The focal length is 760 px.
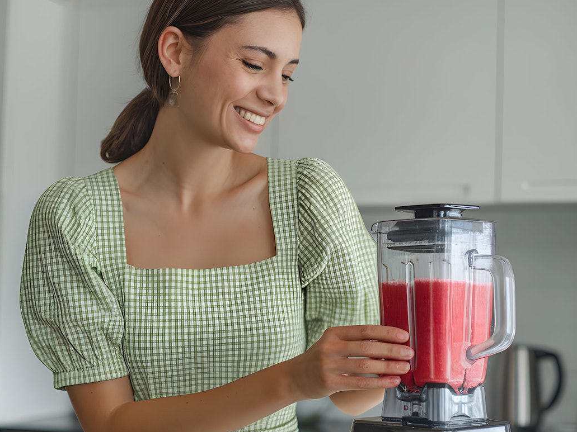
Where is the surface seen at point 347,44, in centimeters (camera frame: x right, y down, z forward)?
(15, -44, 194)

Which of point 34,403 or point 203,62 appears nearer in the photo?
point 203,62

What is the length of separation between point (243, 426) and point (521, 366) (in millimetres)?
1273

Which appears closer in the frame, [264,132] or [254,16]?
[254,16]

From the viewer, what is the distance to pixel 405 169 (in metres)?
1.89

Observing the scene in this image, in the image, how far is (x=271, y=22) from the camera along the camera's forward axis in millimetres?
827

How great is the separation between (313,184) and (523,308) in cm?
137

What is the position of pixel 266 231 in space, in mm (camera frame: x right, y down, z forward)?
(-27, 19, 908)

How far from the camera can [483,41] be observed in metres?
1.86

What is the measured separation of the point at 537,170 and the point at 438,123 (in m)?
0.26

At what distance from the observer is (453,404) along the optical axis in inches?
26.8

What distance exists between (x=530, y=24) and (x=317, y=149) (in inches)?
23.3

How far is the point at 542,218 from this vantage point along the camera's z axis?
208 cm

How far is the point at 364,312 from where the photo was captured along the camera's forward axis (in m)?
0.89

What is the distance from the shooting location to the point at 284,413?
3.02ft

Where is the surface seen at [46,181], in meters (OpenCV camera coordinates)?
(-0.68, -0.10, 2.11)

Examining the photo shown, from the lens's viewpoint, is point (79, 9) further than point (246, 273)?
Yes

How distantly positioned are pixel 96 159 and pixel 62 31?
39 centimetres

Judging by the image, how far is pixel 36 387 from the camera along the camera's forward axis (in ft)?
6.69

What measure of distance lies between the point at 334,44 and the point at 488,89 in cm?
40

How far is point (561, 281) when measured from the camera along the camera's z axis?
2063 mm
